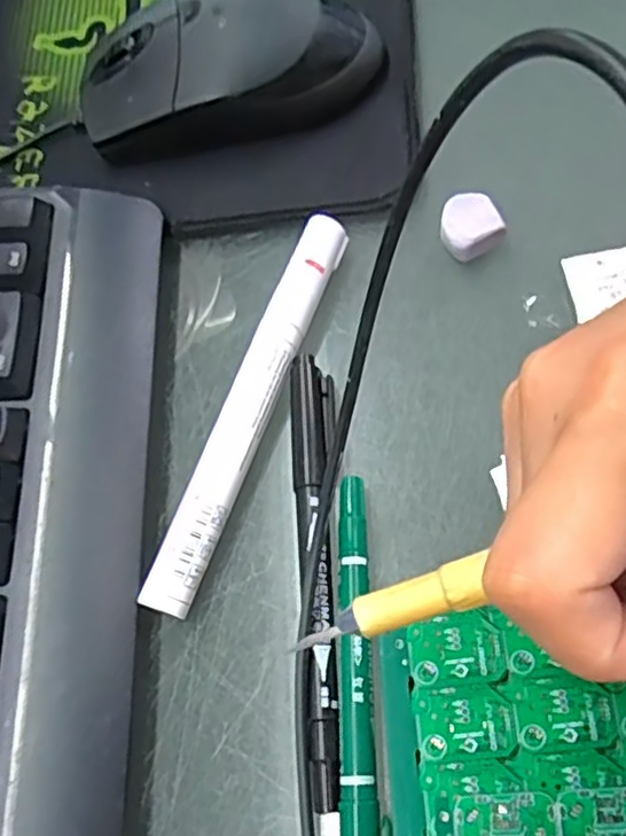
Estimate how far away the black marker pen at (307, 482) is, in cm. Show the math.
Opposite edges: (313, 358), (316, 811)
True size parallel to the image plane ≈ 13.8 cm
Apparent size = sqrt((316 - 313)^2 + (811 - 358)^2) = 453 px
Focal length ≈ 730 px
Depth = focal length * true size / apparent size = 730 * 13.8 / 453 = 22.2 cm
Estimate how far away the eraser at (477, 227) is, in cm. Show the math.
Opposite edges: (469, 192), (469, 263)
True size parallel to the image plane ≈ 2.4 cm
Apparent size = 263 - 192 = 71 px
Depth = focal length * true size / apparent size = 730 * 2.4 / 71 = 24.7 cm
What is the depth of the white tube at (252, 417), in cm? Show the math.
Opposite edges: (334, 218), (158, 614)
True size parallel to the image plane ≈ 14.1 cm
Apparent size = sqrt((334 - 158)^2 + (614 - 218)^2) = 433 px
Depth = focal length * true size / apparent size = 730 * 14.1 / 433 = 23.8 cm
